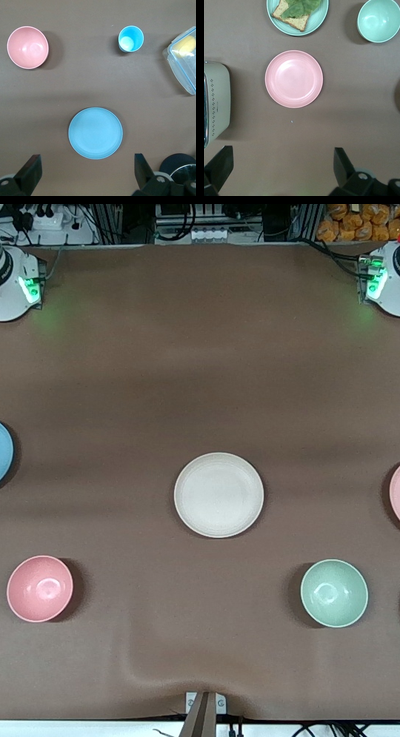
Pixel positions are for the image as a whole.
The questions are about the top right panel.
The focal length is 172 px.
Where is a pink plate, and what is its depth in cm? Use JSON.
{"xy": [294, 78], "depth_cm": 60.8}
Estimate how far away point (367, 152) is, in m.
0.647
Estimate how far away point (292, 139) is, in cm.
64.6
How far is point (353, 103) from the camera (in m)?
0.618
